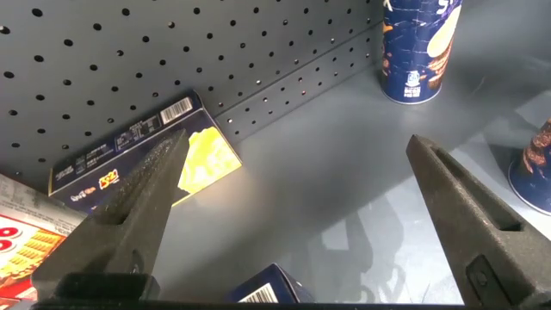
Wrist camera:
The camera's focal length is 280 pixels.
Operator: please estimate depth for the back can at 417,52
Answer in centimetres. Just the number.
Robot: 27.4
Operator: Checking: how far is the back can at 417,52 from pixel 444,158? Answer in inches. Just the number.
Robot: 8.4
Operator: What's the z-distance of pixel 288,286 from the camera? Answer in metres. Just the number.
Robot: 0.158
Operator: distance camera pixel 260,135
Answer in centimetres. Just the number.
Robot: 36.7
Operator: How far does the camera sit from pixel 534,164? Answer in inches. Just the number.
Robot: 8.7
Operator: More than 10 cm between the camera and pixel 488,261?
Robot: No.
